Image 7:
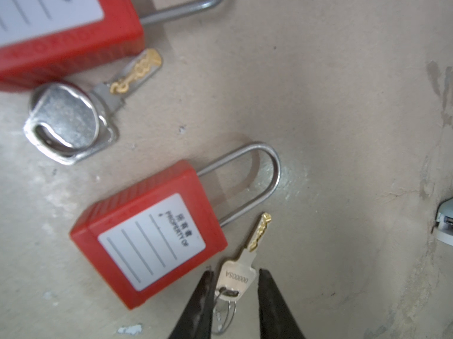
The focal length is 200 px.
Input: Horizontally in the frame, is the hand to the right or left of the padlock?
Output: Right
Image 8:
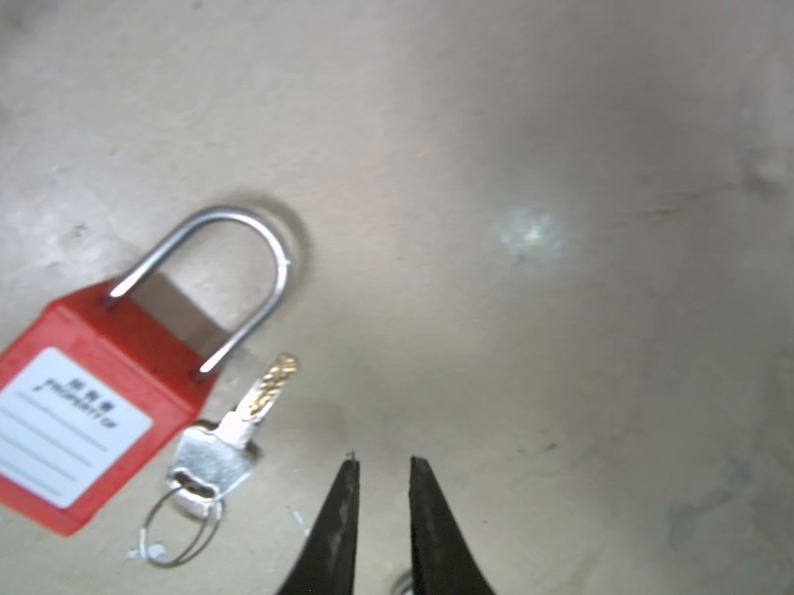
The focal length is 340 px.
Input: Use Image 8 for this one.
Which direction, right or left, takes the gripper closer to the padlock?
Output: Left
